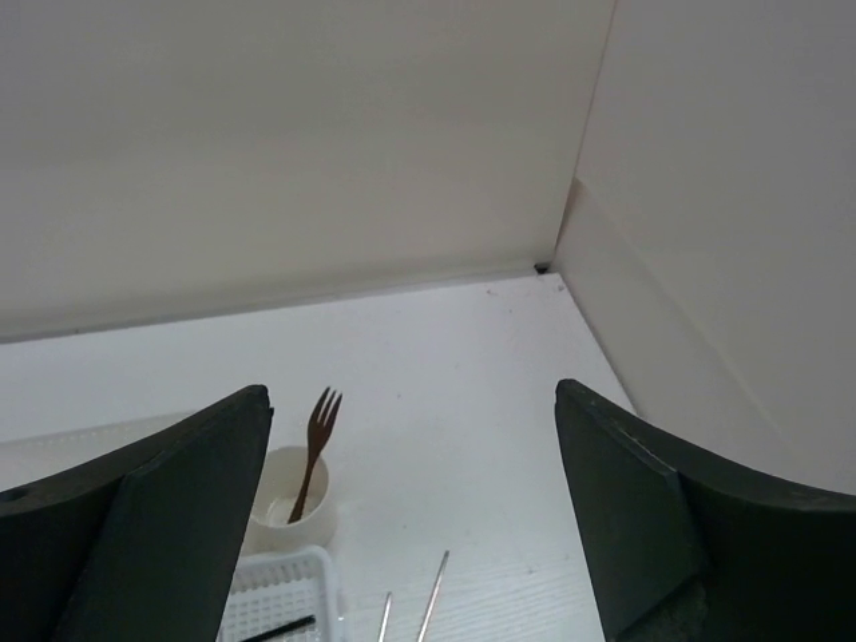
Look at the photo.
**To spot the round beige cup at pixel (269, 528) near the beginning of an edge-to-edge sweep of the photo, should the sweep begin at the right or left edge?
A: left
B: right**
A

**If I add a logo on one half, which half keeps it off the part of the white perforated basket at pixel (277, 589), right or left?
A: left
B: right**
B

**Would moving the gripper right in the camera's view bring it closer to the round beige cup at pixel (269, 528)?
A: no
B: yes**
A

